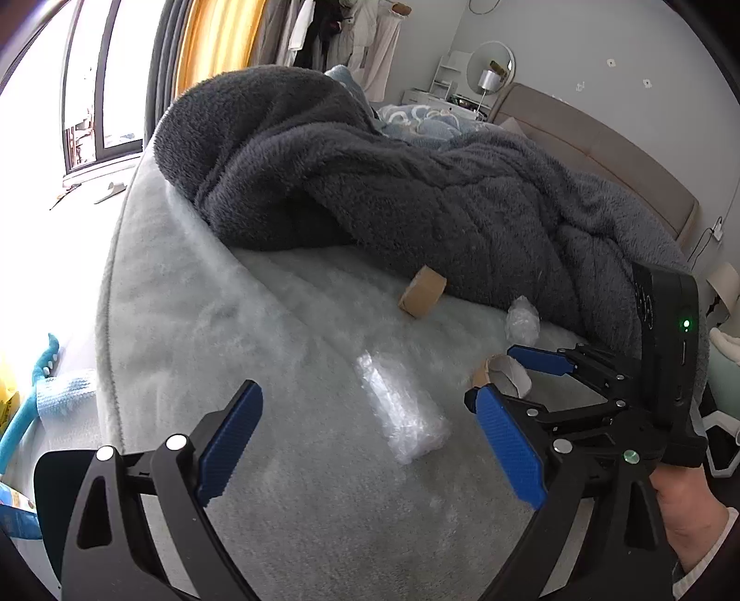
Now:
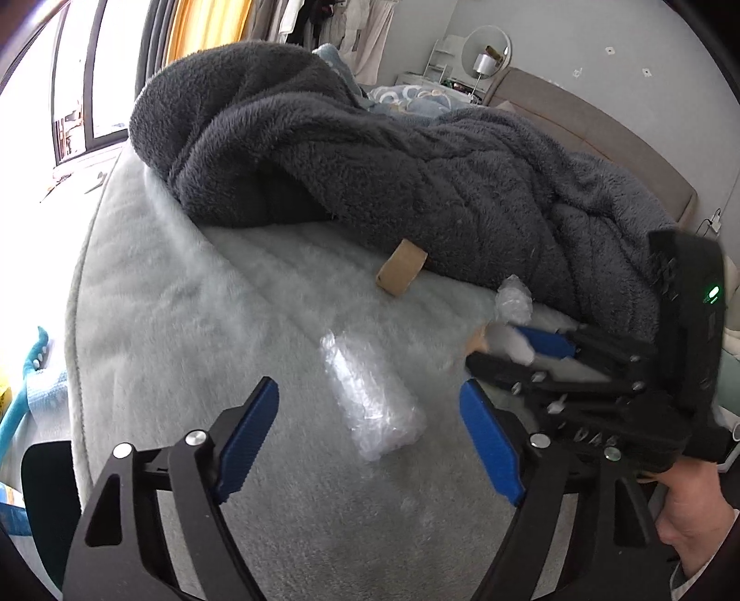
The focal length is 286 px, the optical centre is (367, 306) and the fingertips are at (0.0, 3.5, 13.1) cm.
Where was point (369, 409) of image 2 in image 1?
[405, 418]
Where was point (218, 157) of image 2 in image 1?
[251, 184]
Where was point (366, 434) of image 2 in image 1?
[403, 440]
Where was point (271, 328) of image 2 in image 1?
[309, 349]
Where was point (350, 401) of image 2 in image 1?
[387, 413]
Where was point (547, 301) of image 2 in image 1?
[553, 319]
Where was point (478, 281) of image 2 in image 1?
[490, 302]
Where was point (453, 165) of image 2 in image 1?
[467, 192]
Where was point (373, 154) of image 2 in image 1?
[396, 185]
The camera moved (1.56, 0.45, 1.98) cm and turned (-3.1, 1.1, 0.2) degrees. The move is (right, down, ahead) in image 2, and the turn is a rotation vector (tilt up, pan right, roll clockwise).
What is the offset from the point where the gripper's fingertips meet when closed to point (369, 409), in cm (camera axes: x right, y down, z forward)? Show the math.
Same point in image 1: (405, 418)
Lens distortion: small
Corrected for the turn = (405, 418) rotated by (3.1, -1.1, -0.2) degrees = (399, 400)
Shift in x = 399 − 369 = 30 px
Pixels from centre = 399 − 367 = 32 px
Depth = (focal length × move right − pixels from centre × move ahead) ÷ shift = (286 × 1.56 − 32 × 1.98) ÷ 30 = (446.16 − 63.36) ÷ 30 = 382.8 ÷ 30 = 12.8 cm
Right of the camera ≈ 0.1 cm
Down from the camera ≈ 4.8 cm
Offset = (right, down, depth) − fingertips = (0.1, 4.8, 12.8) − (0.0, 3.5, 13.1) = (0.1, 1.3, -0.3) cm
If I closed now, would that point be between the fingertips? maybe
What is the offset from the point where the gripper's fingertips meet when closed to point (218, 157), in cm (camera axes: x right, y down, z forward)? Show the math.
Same point in image 1: (251, 184)
Lens distortion: too large to triangulate
Estimated depth ≈ 16.7 cm
Right of the camera ≈ -11.0 cm
Down from the camera ≈ -10.9 cm
Offset = (right, down, depth) − fingertips = (-11.0, -10.9, 16.7) − (0.0, 3.5, 13.1) = (-11.0, -14.4, 3.6) cm
If I closed now, would that point be between the fingertips? no
